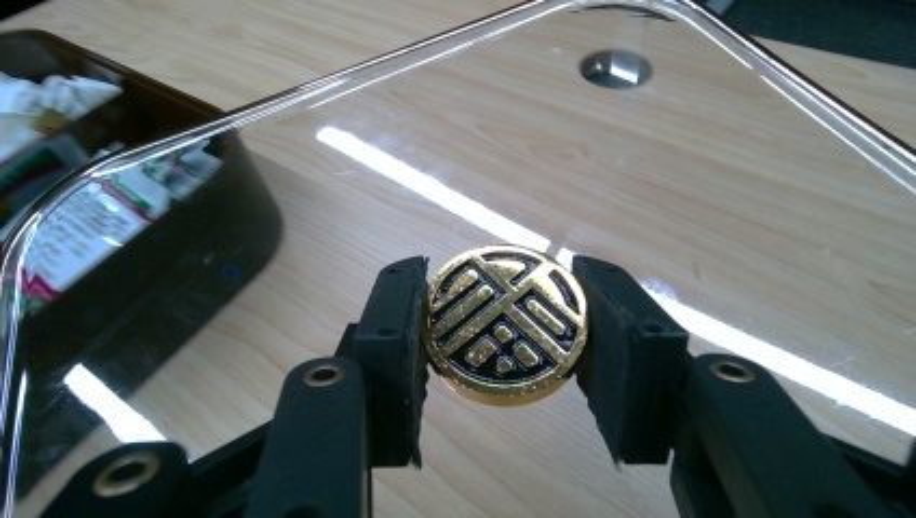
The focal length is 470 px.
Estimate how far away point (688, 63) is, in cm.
32.5
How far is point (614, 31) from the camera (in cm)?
35.8
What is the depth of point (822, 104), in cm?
28.7
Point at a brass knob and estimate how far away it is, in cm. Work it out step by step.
Position in the image: (504, 326)
Edges: (505, 247), (505, 404)
Size in pixels = 404 - 247 = 157 px
Actual size ~ 3.1 cm
Depth = focal length * actual size / size in pixels = 470 * 3.1 / 157 = 9.3 cm
